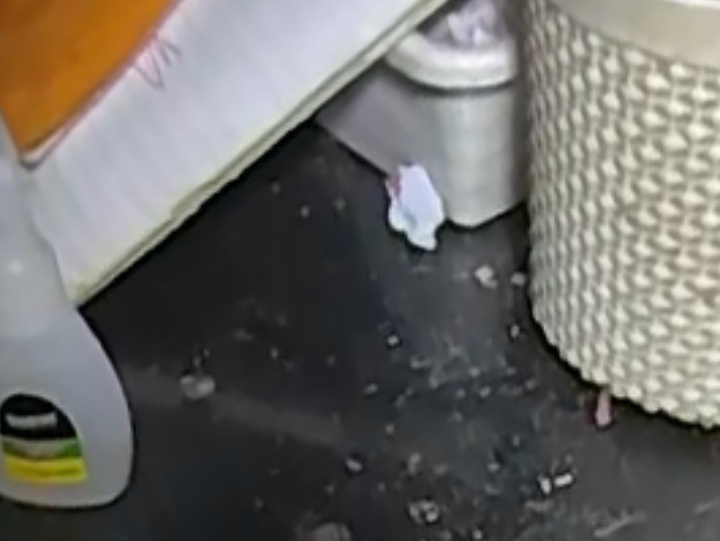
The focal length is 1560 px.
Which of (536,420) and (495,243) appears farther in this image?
(495,243)

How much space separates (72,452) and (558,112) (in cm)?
12.4

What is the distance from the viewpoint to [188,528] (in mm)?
337

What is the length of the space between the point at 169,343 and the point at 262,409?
3.2cm

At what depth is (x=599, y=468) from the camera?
0.344 metres

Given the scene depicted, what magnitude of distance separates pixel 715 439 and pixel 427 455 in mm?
64

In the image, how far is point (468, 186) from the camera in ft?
1.310

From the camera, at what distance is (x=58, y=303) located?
0.308m

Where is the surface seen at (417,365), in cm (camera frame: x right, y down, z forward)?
(1.4, 2.3, 37.0)

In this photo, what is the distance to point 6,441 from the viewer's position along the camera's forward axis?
0.329 m

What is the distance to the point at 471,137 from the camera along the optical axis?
386 millimetres

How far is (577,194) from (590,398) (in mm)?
57

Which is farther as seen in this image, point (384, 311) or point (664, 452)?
point (384, 311)

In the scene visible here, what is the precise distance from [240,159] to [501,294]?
0.075m

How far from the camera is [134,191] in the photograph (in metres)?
0.378

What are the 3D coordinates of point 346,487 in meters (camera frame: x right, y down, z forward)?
(-0.003, 0.048, 0.342)

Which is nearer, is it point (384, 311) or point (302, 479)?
point (302, 479)

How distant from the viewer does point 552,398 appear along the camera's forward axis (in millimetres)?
361

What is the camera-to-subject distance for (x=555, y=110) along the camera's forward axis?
321 mm

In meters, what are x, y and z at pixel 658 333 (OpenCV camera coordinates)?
(0.064, 0.013, 0.335)

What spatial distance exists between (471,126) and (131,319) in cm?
9.6
